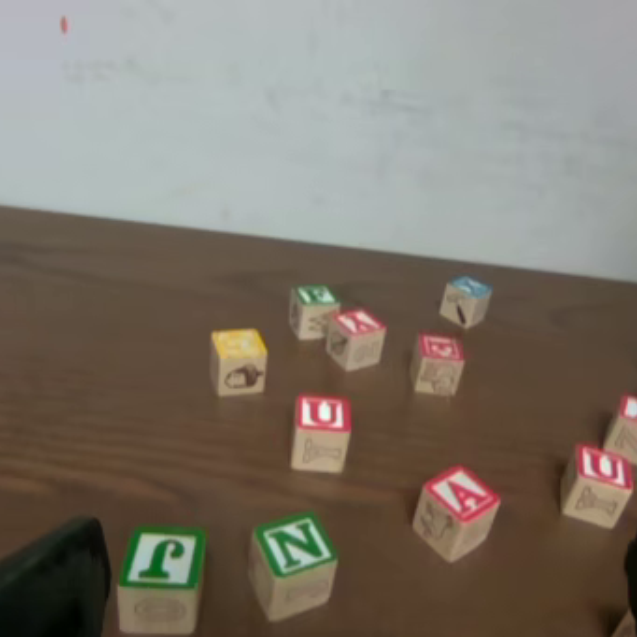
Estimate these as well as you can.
Input: As viewed from the wrist camera, by how much is the green-edged block near (165, 553) above or below the gripper's line?
A. up 115 millimetres
B. down 115 millimetres
Output: B
Input: Need the left-right offset of the green-edged block near (165, 553) wrt the fingertips.
A. left 80 millimetres
B. right 80 millimetres
Output: A
Input: What lateral offset do the fingertips have to make up to be aligned with the green-lettered cube near (294, 557)?
A. right 28 millimetres
B. left 28 millimetres
Output: B
Input: I'm the arm. In my wrist camera, how far is the green-lettered cube near (294, 557) above or below where I'm pointing?
A. up 123 millimetres
B. down 123 millimetres
Output: B
Input: remaining gripper advance to the green-edged block near (165, 553)?
A. 111 millimetres
B. 59 millimetres
Output: A
Input: How far must I push the gripper forward so the fingertips line up with the green-lettered cube near (294, 557)?
A. 71 millimetres
B. 193 millimetres
C. 43 millimetres
D. 117 millimetres
Output: D
